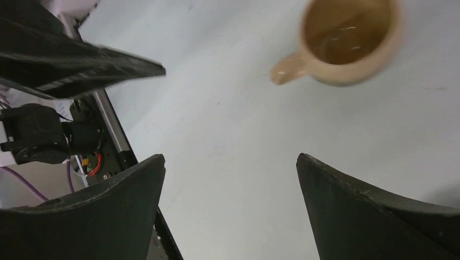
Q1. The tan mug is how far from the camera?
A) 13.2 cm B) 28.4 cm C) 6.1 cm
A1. B

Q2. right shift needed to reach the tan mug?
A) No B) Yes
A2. B

